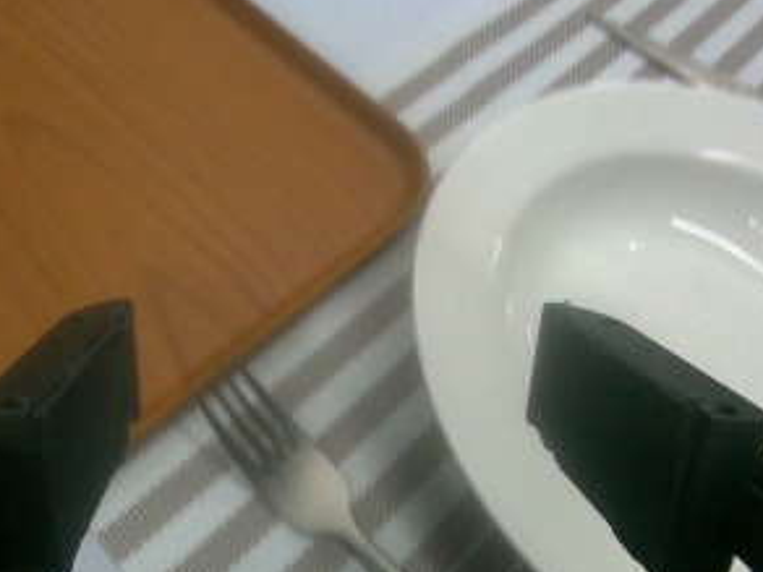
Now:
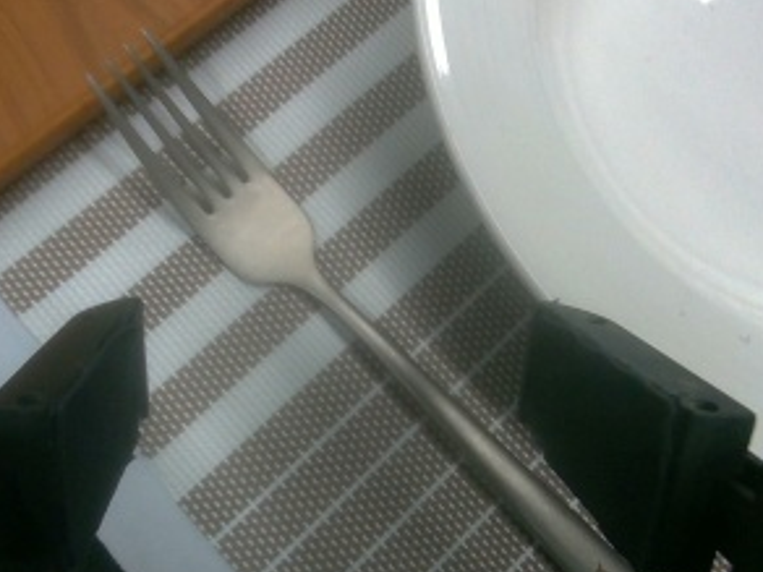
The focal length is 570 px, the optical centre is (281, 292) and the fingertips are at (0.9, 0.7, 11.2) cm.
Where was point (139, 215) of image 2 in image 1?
[214, 477]
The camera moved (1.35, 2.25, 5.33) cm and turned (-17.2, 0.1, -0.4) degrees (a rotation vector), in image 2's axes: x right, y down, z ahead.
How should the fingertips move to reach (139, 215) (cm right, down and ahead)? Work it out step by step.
Same point in image 1: (214, 477)
Lens distortion: small
Without the rotation = (214, 477) rotated by (17.2, -0.1, 0.4) degrees = (216, 299)
Shift in y = 299 - 215 = 84 px
Pixels from centre = 299 - 292 = 7 px
Depth = (focal length · move down - pixels from centre · move ahead) / shift = (570 · 2.25 - 7 · 5.33) / 84 = (1282.5 - 37.31) / 84 = 1245.19 / 84 = 14.8 cm
Right of the camera = (x - centre x) · depth / focal length = (139 - 281) · 14.8 / 570 = -3.7 cm
Down from the camera = (y - centre y) · depth / focal length = (215 - 292) · 14.8 / 570 = -2.0 cm
Offset = (right, down, depth) - fingertips = (-3.7, -2.0, 14.8) - (0.9, 0.7, 11.2) = (-4.6, -2.7, 3.6) cm
Between the fingers? no
